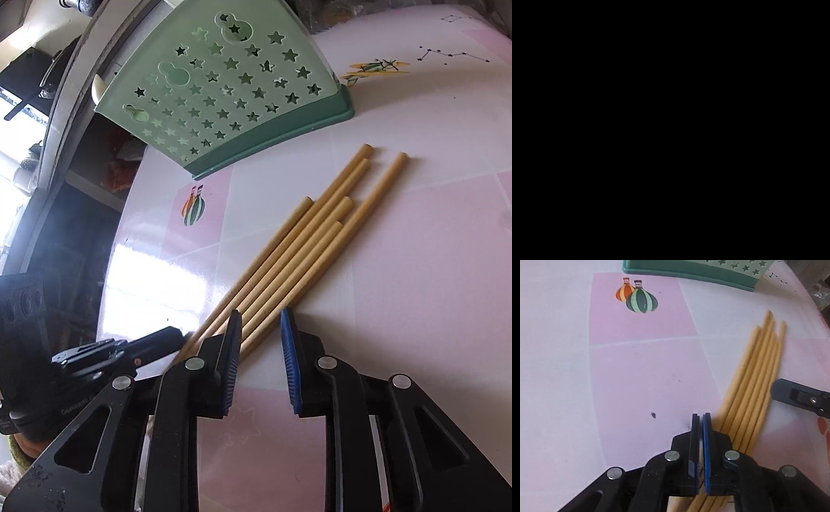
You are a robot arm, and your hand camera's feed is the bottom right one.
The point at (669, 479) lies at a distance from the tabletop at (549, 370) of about 0.11 metres.
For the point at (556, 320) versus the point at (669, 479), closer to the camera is the point at (669, 479).
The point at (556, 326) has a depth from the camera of 0.13 metres.
